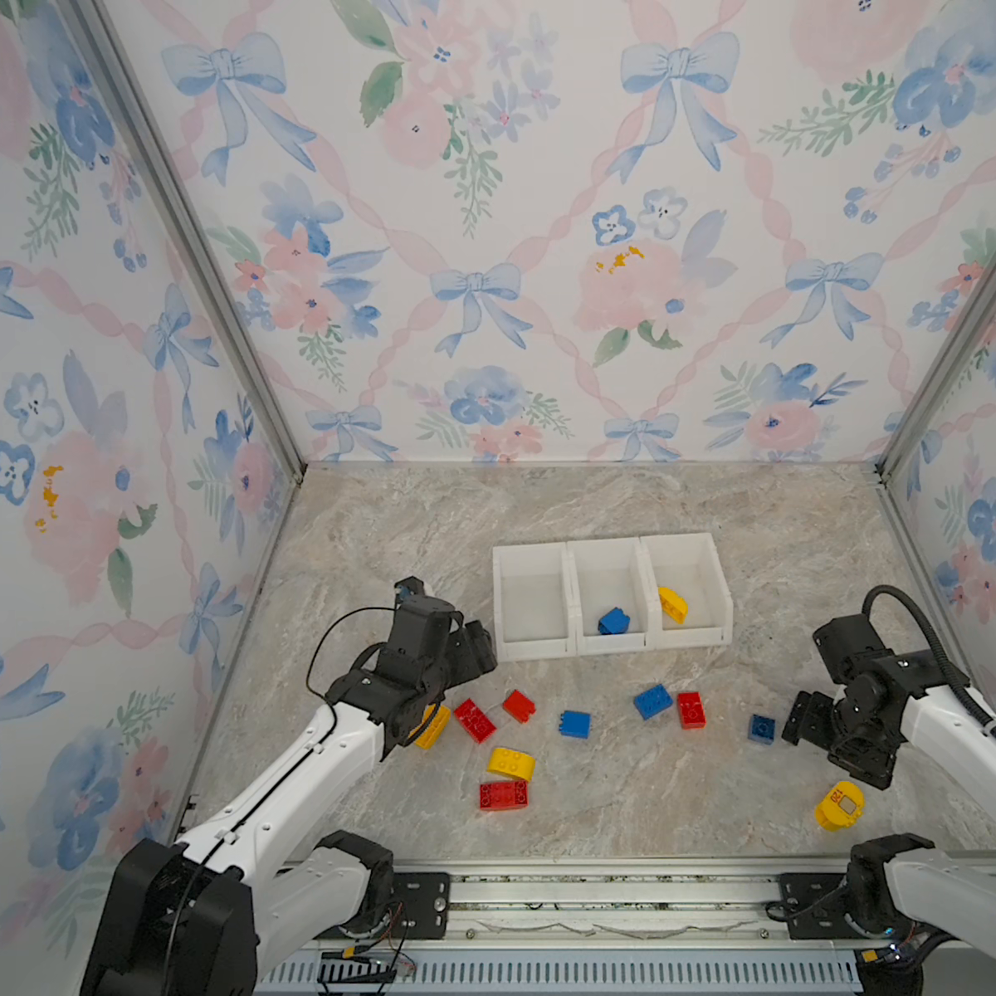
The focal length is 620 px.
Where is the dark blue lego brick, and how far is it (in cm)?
(762, 729), 88.3 cm
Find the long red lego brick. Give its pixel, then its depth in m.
(476, 722), 0.886 m
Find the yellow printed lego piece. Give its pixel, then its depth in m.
(843, 803), 0.806 m
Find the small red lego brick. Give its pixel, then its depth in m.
(515, 703), 0.921 m
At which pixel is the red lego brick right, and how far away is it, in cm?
(690, 704), 91.2 cm
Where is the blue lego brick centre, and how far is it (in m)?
(572, 724), 0.908 m
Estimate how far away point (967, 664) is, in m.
1.01
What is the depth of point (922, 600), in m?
1.07
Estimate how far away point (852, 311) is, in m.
1.01
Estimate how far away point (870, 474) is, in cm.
125.8
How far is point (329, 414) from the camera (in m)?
1.18
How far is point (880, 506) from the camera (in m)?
1.19
